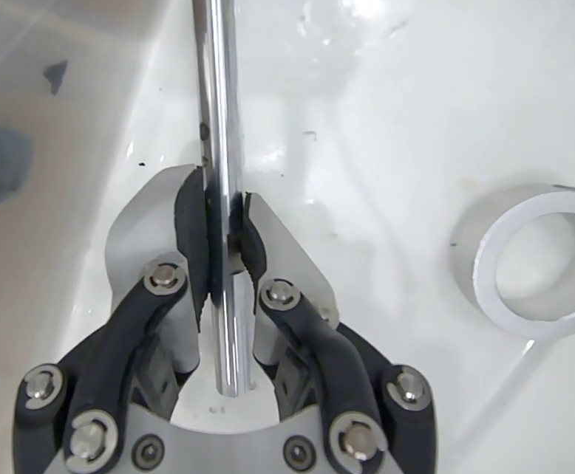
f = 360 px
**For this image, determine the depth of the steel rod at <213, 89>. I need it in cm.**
10.8cm

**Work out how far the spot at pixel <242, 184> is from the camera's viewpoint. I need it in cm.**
12.1cm

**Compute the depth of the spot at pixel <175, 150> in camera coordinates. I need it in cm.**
11.3cm

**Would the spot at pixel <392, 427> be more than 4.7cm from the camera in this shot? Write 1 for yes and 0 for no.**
1

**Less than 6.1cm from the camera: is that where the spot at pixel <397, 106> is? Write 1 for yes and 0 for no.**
0

